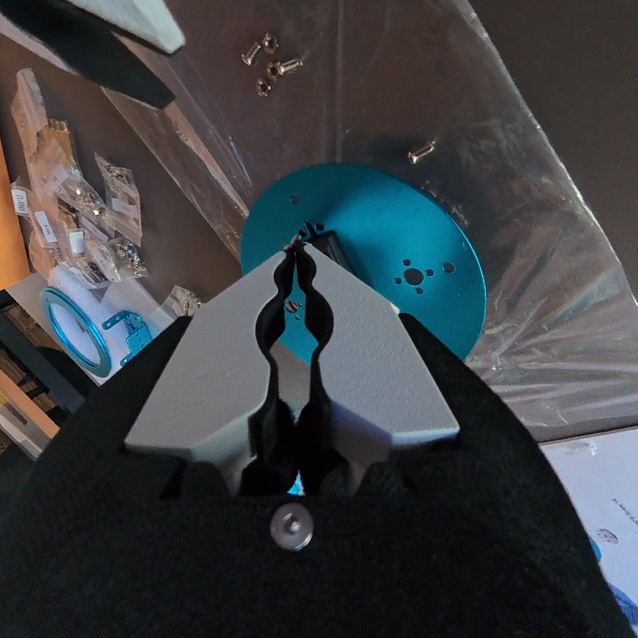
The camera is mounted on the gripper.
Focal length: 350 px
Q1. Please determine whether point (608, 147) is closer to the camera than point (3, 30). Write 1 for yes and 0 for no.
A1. 0

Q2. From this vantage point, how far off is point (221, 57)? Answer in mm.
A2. 156 mm

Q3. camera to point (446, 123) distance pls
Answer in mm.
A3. 136 mm

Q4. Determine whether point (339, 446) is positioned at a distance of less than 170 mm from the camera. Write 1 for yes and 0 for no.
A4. 1

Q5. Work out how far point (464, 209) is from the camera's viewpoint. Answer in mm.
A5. 153 mm

